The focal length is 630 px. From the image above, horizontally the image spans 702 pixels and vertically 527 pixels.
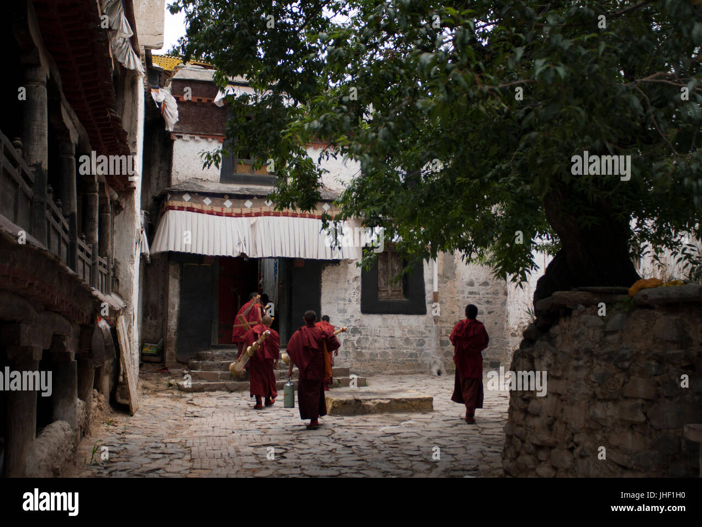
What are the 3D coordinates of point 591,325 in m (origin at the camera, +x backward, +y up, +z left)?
(-4.62, -0.45, -1.77)

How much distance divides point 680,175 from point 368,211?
4476 mm

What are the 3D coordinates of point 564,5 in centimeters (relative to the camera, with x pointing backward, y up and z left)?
(-428, 175, -145)

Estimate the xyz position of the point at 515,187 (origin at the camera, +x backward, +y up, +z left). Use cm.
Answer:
(-527, 63, -138)

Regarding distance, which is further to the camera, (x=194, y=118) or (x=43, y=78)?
(x=194, y=118)

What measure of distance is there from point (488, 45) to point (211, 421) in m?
6.87

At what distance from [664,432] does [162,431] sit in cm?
652

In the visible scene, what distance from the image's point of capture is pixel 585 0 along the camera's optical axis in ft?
13.9

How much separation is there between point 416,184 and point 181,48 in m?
2.83

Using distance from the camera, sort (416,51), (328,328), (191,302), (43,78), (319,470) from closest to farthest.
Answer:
(416,51)
(43,78)
(319,470)
(328,328)
(191,302)

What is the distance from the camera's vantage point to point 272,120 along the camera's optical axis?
20.4 ft

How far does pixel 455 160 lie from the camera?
4.26 meters

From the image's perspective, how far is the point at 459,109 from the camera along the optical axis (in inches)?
125

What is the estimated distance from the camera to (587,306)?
15.7 ft

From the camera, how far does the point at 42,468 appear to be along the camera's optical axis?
4.98 meters

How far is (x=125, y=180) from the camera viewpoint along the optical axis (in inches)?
374

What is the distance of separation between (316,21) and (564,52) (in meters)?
3.54

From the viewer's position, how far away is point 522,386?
5.48 metres

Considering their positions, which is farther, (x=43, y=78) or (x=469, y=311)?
(x=469, y=311)

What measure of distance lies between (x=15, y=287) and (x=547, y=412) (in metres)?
3.95

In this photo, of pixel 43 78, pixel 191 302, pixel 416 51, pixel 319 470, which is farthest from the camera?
pixel 191 302

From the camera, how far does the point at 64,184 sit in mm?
6550

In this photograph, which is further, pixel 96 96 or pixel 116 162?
pixel 116 162
